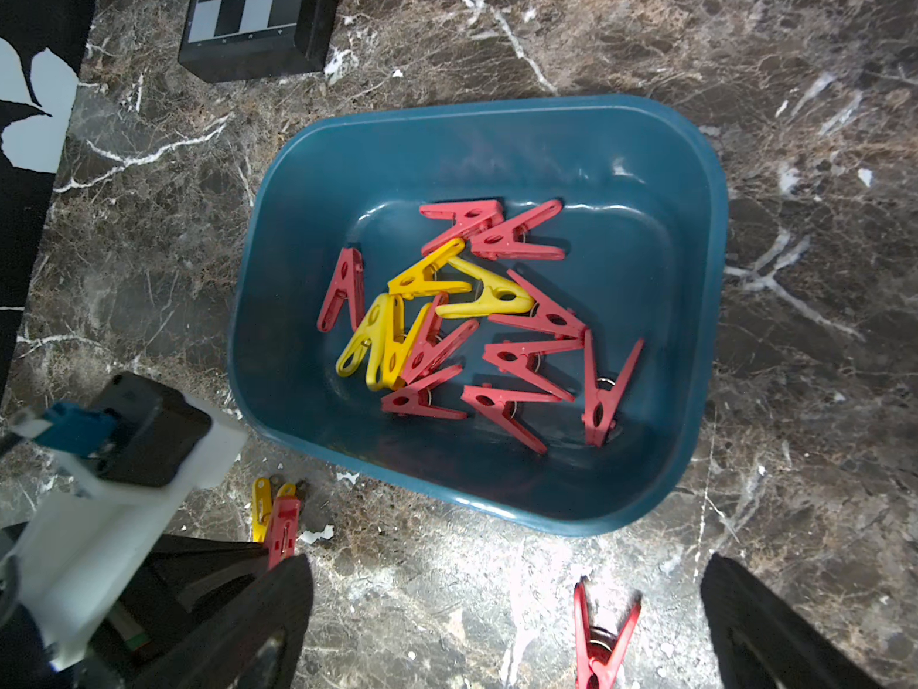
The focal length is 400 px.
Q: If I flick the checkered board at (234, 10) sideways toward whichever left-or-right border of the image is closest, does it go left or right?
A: Left
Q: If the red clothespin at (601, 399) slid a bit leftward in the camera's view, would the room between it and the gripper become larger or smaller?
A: Smaller
